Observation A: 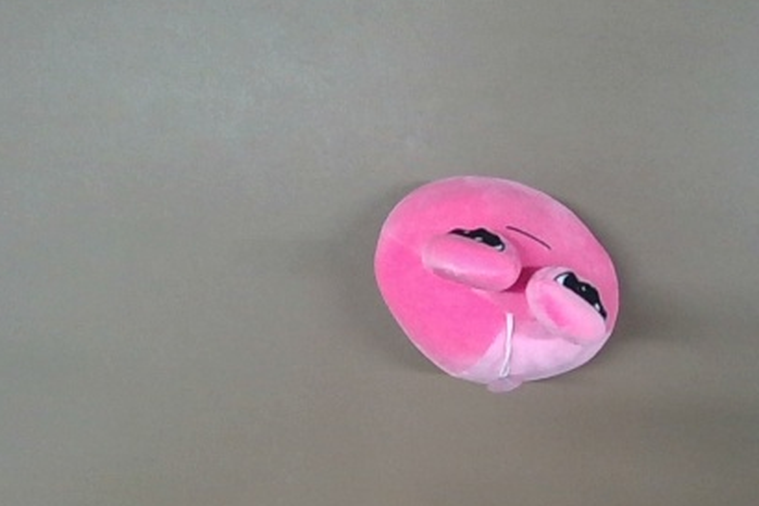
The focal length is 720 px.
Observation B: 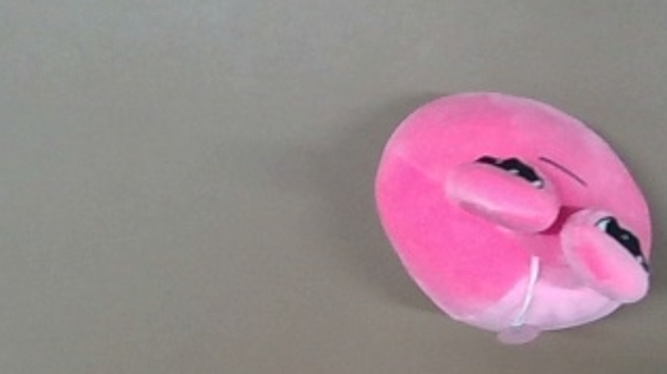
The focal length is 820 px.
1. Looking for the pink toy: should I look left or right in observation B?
Right
